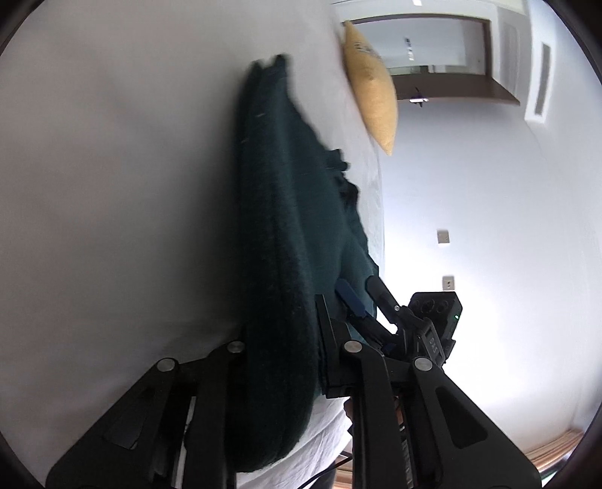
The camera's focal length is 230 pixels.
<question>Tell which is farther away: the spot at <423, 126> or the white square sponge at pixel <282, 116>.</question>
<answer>not in the image</answer>
<question>Report the point-to-point distance between the spot at <124, 304> and the spot at <134, 268>. Use inches.</question>
<answer>0.8</answer>
